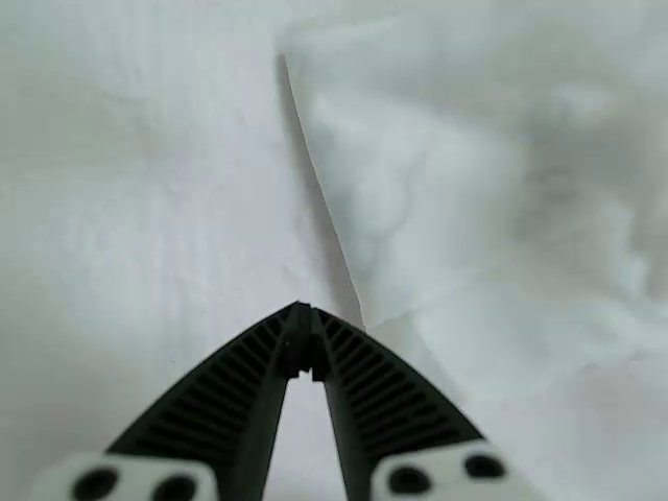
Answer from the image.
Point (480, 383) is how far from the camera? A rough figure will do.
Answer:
~21 cm.
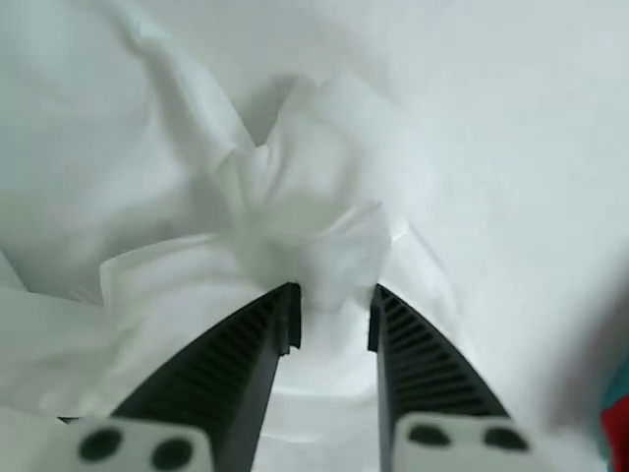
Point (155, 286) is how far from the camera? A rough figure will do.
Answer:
~16 cm.
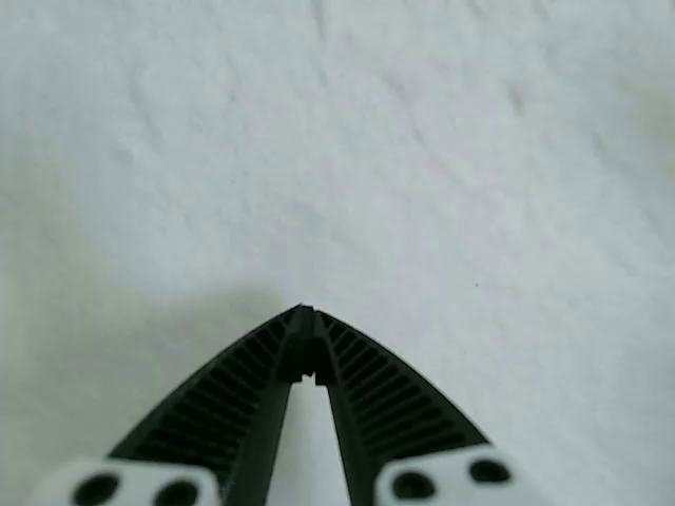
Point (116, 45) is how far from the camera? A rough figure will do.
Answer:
~16 cm.
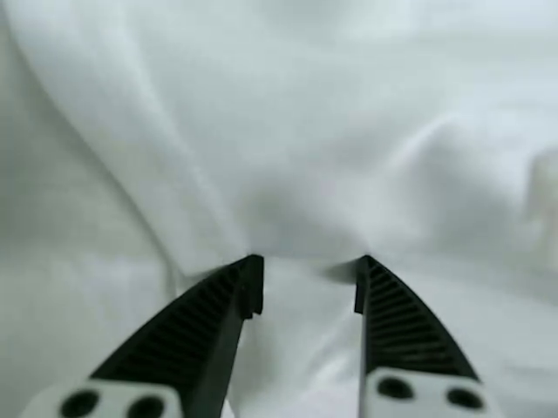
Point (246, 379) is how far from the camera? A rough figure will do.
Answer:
~16 cm.
